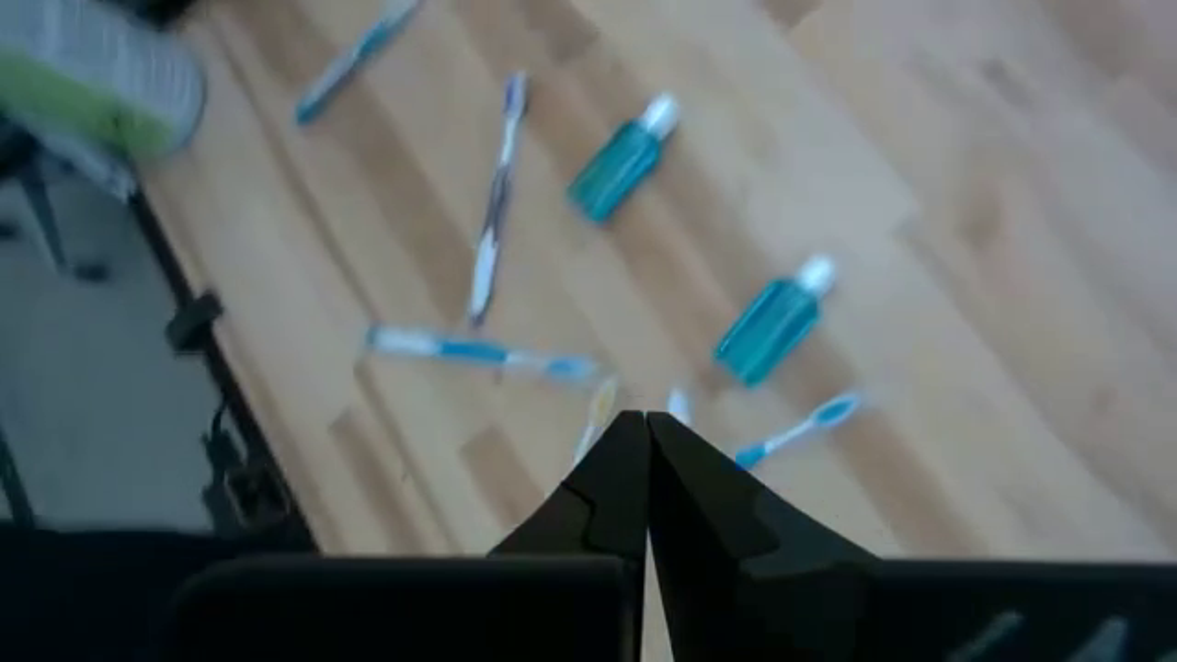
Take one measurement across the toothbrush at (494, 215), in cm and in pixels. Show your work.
True span ≈ 18.9 cm
Edges: (475, 326), (520, 73)
Apparent span = √((520 - 475)² + (326 - 73)²) = 257 px
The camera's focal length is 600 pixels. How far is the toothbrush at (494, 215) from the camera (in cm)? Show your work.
Depth = focal length · true span / apparent span = 600 · 18.9 / 257 = 44.1 cm
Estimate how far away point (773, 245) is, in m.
0.393
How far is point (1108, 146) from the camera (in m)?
0.346
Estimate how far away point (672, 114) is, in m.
0.400
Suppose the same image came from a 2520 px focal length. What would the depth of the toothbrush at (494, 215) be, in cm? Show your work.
Depth = focal length · true span / apparent span = 2520 · 18.9 / 257 = 185.3 cm
